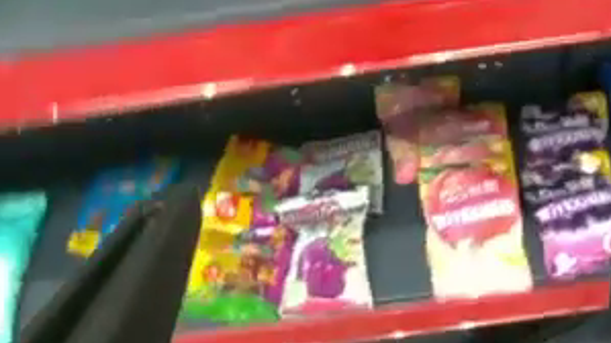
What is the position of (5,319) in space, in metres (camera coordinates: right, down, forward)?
(-0.337, 0.171, 0.814)

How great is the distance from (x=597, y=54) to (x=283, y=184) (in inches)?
16.70

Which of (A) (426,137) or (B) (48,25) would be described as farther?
(A) (426,137)

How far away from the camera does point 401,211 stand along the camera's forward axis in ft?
2.601

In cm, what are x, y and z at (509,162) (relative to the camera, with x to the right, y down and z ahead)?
(24.1, -1.1, 76.8)

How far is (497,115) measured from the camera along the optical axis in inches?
32.50

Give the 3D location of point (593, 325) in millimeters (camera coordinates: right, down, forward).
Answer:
(468, 250, 1020)

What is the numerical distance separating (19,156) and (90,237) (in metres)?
0.195

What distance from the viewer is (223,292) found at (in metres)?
0.756

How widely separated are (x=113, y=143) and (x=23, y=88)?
49.3cm

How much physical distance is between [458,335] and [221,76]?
0.761m

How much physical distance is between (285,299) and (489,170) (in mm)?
274

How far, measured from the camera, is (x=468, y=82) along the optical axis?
2.814 feet

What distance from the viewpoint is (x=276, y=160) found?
86.6 centimetres

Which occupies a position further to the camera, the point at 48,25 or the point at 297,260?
the point at 297,260

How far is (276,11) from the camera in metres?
0.426

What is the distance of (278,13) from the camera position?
0.425m

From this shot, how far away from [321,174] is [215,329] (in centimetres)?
22.4

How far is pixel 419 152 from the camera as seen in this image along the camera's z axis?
810mm

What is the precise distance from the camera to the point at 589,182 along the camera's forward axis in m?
0.746

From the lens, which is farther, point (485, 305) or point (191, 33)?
point (485, 305)
